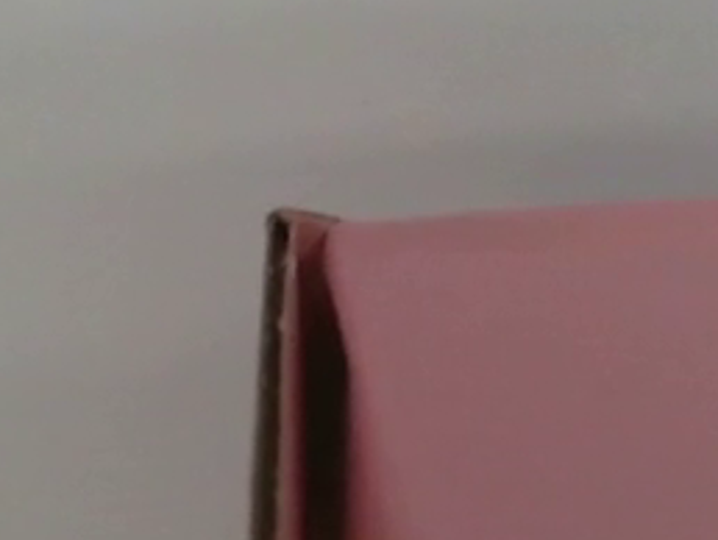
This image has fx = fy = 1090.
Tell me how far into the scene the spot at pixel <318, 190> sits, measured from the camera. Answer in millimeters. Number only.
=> 280
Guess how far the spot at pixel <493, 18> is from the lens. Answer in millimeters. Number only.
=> 314
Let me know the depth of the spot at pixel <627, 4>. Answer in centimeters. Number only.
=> 32.0
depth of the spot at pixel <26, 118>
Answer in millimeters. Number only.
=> 285
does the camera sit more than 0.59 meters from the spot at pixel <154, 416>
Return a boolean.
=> False
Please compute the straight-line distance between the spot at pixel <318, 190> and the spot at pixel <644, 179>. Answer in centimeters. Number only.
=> 8.6
